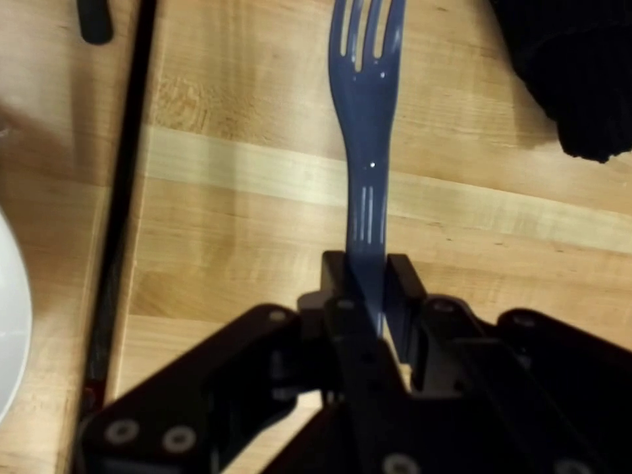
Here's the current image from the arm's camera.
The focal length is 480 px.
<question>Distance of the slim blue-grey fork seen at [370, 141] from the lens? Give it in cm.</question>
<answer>Approx. 17.3 cm.</answer>
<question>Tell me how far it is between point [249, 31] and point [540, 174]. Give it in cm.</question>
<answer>Approx. 20.5 cm.</answer>
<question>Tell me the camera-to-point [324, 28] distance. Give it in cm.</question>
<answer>Approx. 26.1 cm.</answer>
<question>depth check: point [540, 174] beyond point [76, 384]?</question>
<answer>Yes.</answer>
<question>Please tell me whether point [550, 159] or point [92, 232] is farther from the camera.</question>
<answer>Point [550, 159].</answer>
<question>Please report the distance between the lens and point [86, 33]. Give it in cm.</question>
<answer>Approx. 22.7 cm.</answer>
